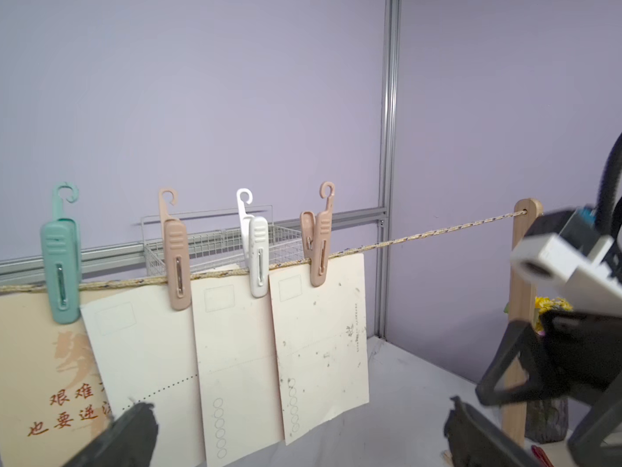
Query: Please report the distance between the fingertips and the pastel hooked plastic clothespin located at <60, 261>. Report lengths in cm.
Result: 15.2 centimetres
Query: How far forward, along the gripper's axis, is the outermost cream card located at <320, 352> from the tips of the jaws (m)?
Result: 0.129 metres
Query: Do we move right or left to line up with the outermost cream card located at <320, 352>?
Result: right
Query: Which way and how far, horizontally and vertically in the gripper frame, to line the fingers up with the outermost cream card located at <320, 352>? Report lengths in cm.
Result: right by 1.2 centimetres, down by 10.0 centimetres
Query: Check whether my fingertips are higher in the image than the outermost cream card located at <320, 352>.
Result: no
